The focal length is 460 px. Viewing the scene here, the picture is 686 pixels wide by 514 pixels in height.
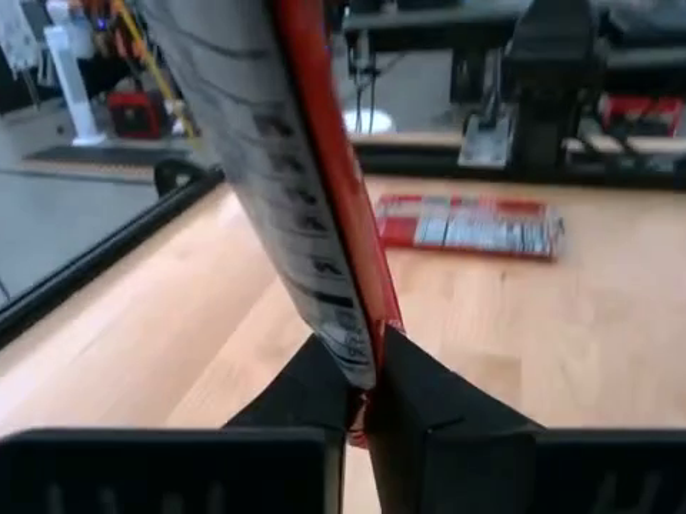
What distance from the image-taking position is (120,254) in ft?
1.39

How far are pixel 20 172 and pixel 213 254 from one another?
12.830ft

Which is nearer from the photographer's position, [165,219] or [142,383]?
[142,383]

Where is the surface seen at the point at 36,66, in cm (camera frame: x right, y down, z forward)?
(-316.7, -197.3, 454.7)

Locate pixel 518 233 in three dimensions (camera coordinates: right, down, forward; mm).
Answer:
(149, -20, 408)

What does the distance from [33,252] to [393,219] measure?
8.156 ft

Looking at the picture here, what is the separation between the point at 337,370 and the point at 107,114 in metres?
4.85

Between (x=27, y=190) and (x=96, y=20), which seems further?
(x=96, y=20)

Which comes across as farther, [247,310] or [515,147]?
[515,147]

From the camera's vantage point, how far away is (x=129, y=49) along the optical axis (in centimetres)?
423.4

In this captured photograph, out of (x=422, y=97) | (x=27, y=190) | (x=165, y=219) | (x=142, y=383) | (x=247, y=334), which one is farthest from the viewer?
(x=422, y=97)

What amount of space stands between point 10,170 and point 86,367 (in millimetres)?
4100

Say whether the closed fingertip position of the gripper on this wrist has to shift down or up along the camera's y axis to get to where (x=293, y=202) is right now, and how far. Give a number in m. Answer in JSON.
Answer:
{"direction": "up", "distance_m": 0.027}

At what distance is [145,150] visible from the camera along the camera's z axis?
144.82 inches

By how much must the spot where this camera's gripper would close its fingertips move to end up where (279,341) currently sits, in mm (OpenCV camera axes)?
(-46, 38, 202)

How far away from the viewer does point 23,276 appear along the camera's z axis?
209.4 cm

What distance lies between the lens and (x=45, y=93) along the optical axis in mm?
4672

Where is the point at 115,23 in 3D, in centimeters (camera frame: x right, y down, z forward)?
(-209.8, -215.1, 410.9)

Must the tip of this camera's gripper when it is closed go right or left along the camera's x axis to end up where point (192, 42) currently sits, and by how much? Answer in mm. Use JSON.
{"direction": "left", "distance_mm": 17}

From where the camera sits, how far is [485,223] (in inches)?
16.80

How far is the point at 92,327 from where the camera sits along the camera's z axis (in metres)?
0.34

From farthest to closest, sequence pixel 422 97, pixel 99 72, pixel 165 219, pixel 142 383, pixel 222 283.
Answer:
pixel 99 72, pixel 422 97, pixel 165 219, pixel 222 283, pixel 142 383

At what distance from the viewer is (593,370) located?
277mm

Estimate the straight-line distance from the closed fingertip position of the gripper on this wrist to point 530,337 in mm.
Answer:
229

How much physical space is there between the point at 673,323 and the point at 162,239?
0.42 meters

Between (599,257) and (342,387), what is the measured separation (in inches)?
14.63

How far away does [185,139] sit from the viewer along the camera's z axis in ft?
12.60
